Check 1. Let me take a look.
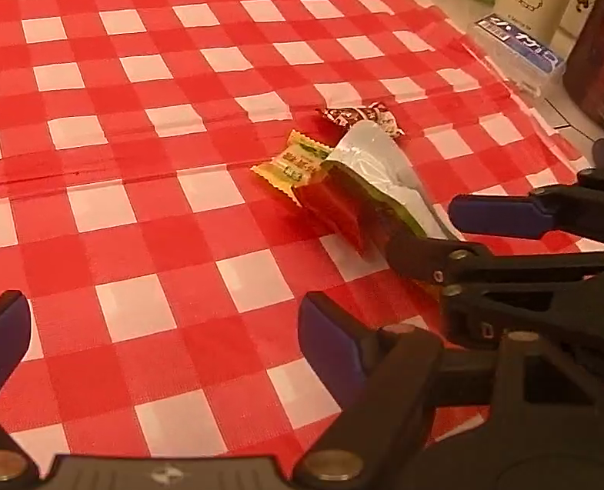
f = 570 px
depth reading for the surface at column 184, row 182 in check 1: 28.1 cm
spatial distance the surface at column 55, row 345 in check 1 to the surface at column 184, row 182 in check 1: 10.8 cm
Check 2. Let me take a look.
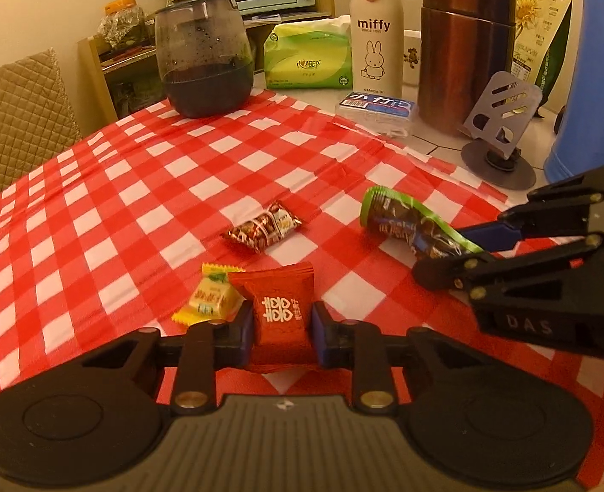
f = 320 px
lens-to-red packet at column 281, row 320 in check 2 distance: 14.1 cm
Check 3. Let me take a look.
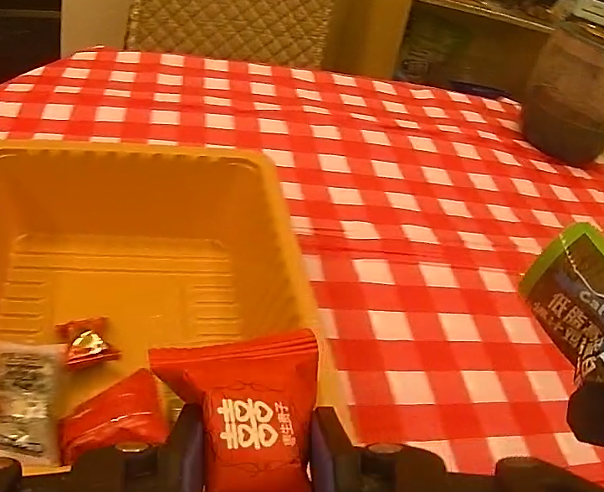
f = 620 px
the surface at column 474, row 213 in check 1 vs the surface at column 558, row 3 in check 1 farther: The surface at column 558, row 3 in check 1
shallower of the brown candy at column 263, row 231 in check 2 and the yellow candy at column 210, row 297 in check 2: The yellow candy
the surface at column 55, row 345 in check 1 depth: 21.0 cm
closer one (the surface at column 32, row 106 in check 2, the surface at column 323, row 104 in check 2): The surface at column 323, row 104 in check 2
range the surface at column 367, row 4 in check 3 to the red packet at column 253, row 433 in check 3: 140.5 cm
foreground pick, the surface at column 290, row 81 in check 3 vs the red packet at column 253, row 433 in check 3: The red packet at column 253, row 433 in check 3
